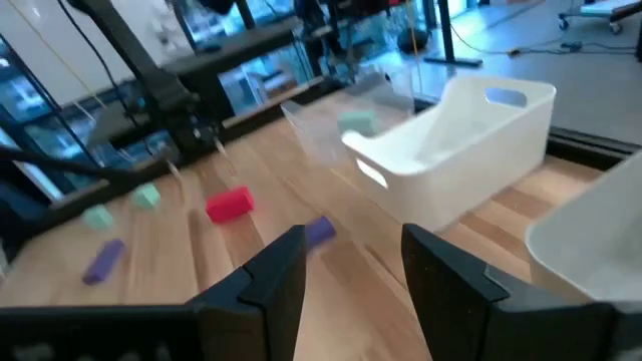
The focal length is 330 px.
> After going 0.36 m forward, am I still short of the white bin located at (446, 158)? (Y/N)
N
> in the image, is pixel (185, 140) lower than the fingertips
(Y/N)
N
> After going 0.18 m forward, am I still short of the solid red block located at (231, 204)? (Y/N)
Y
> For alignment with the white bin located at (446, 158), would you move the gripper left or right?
right
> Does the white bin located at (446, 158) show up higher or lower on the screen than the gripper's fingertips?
higher
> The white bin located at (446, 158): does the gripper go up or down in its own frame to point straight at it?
down
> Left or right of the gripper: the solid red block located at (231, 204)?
left
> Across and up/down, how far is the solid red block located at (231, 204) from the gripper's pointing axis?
left: 0.145 m and down: 0.134 m
